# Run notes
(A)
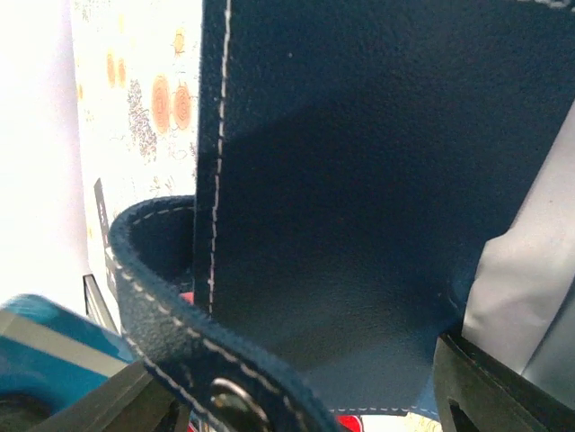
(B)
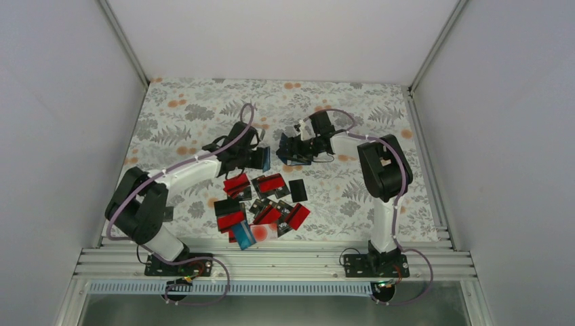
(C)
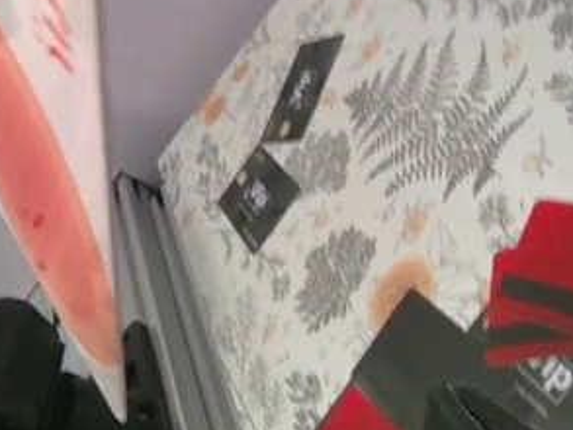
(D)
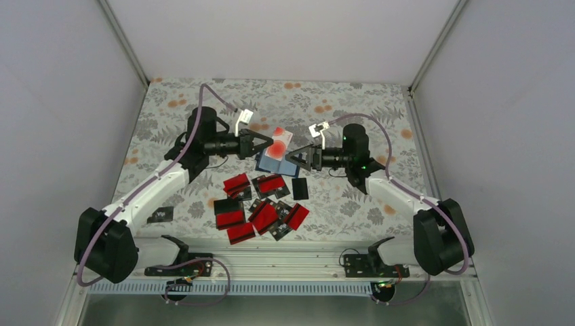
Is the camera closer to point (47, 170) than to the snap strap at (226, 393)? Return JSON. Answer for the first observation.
{"result": false}
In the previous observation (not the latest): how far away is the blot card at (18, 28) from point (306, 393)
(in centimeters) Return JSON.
{"result_cm": 38.3}
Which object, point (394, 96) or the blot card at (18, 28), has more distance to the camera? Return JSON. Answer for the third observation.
{"result": "point (394, 96)"}
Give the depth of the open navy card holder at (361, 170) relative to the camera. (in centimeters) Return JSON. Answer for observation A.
{"result_cm": 7.1}
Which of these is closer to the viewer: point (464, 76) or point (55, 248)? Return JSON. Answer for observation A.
{"result": "point (464, 76)"}
